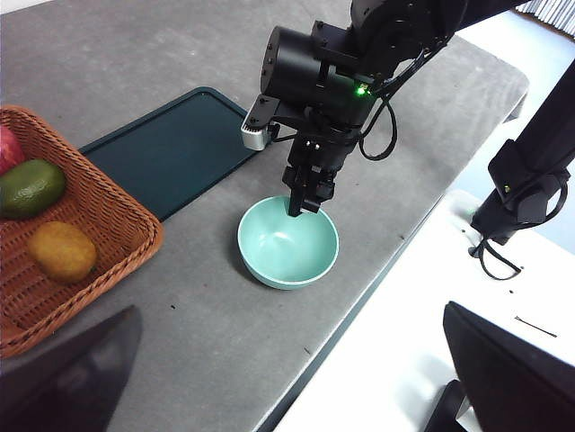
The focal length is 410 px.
- Would a 5 cm slot accommodate the yellow-brown fruit at pixel (63,251) widthwise?
[1] No
[2] Yes
- 1
- please estimate depth for the dark tray at pixel (176,148)
[1] 206.1 cm
[2] 60.1 cm
[3] 111.3 cm
[4] 381.5 cm
- 2
